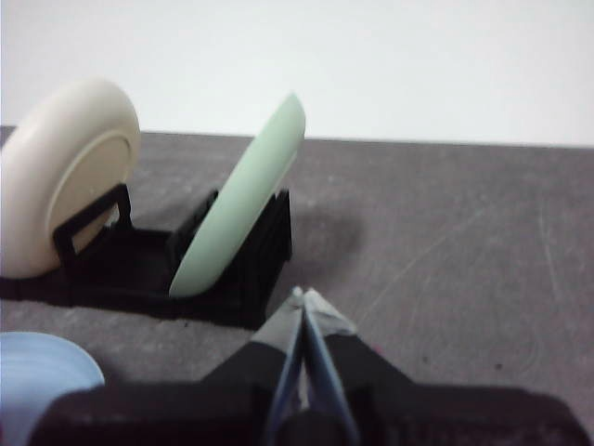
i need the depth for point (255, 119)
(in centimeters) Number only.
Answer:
80.0
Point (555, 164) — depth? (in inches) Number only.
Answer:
25.4
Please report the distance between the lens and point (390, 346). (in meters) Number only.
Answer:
0.331
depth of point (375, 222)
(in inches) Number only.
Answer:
19.9
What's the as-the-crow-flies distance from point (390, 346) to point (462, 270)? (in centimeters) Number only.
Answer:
13.1
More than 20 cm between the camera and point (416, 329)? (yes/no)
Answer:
Yes.
